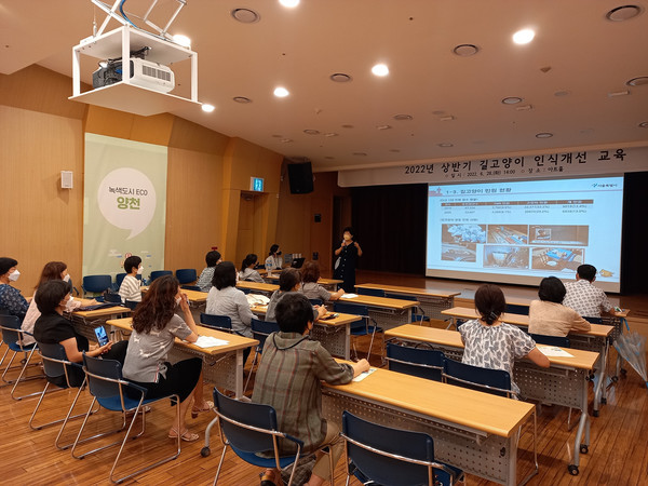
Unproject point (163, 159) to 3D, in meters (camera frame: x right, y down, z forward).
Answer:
(-3.04, -1.58, 8.27)

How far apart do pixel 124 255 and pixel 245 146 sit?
3.51 meters

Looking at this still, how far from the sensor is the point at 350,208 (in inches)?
591

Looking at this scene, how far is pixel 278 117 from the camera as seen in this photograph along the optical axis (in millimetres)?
7840

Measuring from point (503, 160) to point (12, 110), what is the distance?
8.73 m

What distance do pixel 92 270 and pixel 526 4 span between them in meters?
7.11

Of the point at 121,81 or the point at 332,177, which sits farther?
the point at 332,177

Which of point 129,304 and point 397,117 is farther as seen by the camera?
point 397,117

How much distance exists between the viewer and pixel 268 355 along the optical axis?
2291 mm

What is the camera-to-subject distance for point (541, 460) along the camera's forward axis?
3139mm

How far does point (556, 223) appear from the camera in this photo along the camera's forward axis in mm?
8977

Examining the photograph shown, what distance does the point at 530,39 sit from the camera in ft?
14.6

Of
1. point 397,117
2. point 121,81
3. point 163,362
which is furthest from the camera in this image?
point 397,117

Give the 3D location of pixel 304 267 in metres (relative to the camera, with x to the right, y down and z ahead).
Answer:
(-0.23, 0.29, 5.13)

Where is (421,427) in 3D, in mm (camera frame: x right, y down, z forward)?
(533, 1004, 2383)

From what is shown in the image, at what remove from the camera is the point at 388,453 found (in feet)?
6.10

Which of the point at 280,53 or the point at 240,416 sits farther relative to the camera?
the point at 280,53

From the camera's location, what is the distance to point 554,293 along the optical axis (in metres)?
3.75

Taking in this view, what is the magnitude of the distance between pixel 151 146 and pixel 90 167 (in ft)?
4.02

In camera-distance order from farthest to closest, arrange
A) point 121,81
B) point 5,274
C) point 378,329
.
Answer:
point 378,329 → point 5,274 → point 121,81

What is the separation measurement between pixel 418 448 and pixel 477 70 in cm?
482

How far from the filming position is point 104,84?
110 inches

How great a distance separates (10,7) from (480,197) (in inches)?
351
